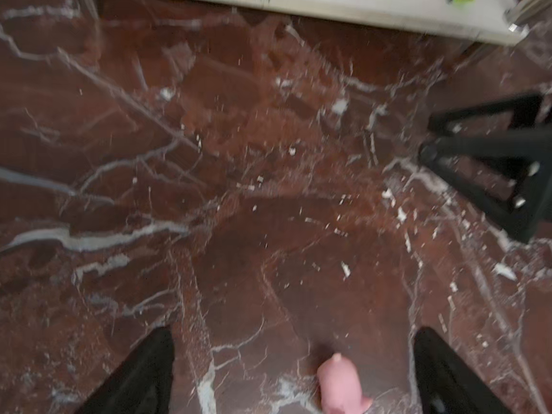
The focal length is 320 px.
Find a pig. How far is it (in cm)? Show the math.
Location: (338, 395)
Opposite edges: (319, 399), (360, 379)
Span in pixels = √((360 - 319)² + (399 - 379)²) = 46 px
Physical span ≈ 3.3 cm
Distance from the camera = focal length · physical span / span in pixels = 320 · 3.3 / 46 = 23.0 cm
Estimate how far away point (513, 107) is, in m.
0.242
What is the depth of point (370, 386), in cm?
26.5
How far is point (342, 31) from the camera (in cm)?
38.8
